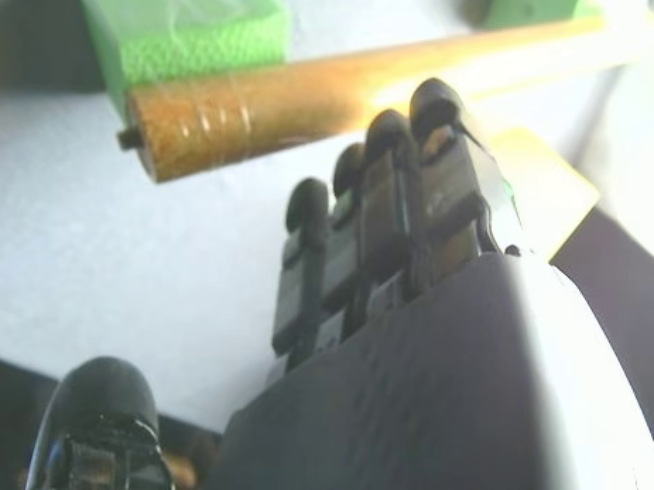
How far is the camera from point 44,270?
0.258 m

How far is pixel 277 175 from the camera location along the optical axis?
28.8 centimetres

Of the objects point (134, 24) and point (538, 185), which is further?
point (538, 185)

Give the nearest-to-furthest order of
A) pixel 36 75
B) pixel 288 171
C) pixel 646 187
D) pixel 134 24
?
pixel 134 24 < pixel 36 75 < pixel 288 171 < pixel 646 187

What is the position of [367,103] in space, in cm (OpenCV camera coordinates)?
(1.4, -4.8, 16.1)

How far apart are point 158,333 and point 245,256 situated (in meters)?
0.090

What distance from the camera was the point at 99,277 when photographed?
279 millimetres

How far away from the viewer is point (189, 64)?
0.143 m

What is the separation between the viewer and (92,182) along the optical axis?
9.26 inches

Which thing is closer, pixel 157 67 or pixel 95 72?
pixel 157 67

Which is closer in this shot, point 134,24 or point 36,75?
point 134,24

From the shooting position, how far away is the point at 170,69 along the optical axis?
0.141m

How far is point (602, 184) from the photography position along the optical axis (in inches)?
17.46

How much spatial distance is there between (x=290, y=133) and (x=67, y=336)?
0.782 ft

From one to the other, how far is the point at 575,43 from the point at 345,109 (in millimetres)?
126

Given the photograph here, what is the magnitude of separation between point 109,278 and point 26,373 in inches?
3.87

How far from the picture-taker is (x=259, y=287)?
359 mm

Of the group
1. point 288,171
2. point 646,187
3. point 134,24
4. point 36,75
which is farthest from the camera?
point 646,187

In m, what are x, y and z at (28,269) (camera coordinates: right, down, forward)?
(-0.162, 0.013, 0.254)

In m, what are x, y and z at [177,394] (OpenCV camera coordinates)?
(-0.135, 0.135, 0.417)

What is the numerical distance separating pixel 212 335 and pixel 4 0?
0.860 feet

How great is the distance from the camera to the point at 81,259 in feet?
0.868

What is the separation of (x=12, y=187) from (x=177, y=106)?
134 mm
